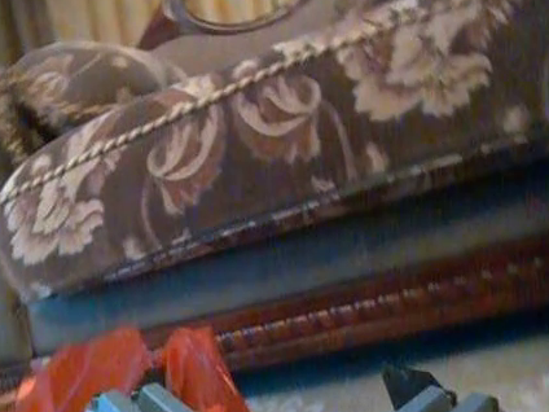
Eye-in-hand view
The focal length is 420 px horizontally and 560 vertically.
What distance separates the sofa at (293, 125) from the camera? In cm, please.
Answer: 63.0 cm
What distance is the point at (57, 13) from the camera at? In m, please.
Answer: 2.364 m
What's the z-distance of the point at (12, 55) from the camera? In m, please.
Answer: 2.403 m
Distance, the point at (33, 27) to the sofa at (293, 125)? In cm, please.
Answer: 235.2 cm
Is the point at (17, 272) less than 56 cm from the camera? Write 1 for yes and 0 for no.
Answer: 0
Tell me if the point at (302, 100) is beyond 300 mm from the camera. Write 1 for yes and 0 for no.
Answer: 1
